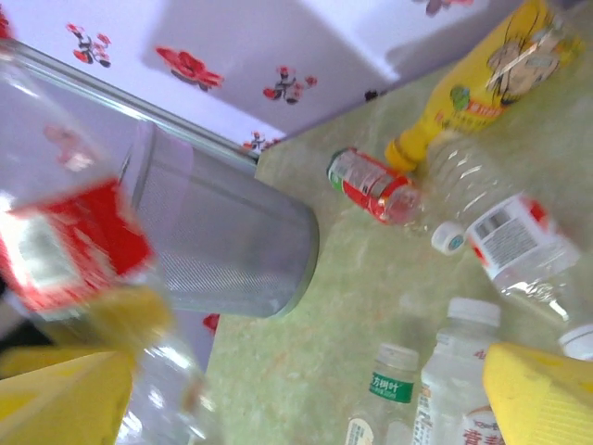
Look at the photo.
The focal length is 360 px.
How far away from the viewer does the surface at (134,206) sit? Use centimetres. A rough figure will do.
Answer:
~40 cm
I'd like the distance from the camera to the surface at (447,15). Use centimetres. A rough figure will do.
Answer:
~42 cm
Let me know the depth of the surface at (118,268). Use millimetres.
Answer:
~165 mm
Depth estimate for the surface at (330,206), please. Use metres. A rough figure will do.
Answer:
~0.58 m
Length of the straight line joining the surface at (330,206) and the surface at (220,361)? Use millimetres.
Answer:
~386 mm
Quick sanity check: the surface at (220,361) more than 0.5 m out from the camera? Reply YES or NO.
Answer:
YES
